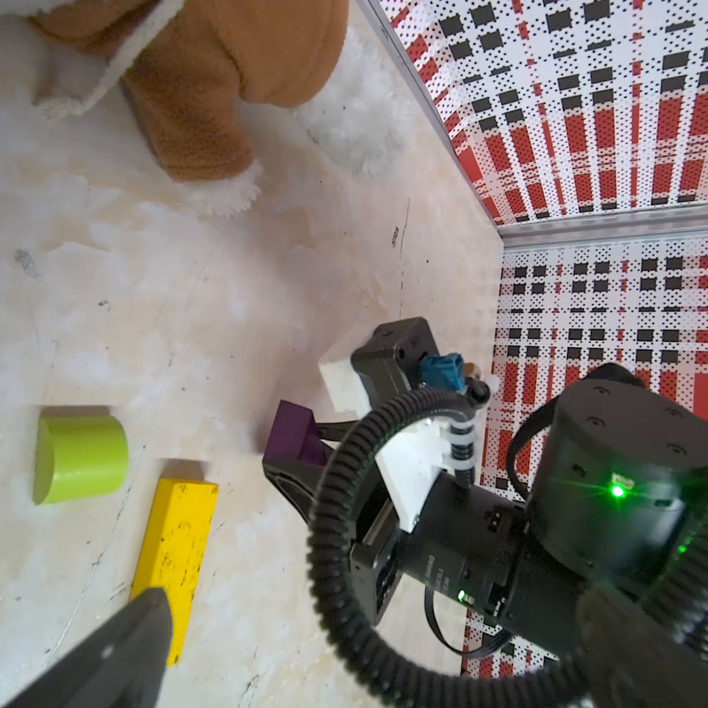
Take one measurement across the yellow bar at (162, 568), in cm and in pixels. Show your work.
Real span ≈ 3.2 cm
Endpoints: (138, 563), (199, 577)
Span in pixels = √((199 - 138)² + (577 - 563)²) = 63 px
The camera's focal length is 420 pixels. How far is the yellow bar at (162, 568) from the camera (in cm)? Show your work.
Distance = focal length · real span / span in pixels = 420 · 3.2 / 63 = 21.3 cm
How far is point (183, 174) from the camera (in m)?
0.196
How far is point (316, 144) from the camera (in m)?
0.314
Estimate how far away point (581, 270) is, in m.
0.728
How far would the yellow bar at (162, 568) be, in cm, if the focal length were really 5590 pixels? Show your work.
Distance = focal length · real span / span in pixels = 5590 · 3.2 / 63 = 283.9 cm
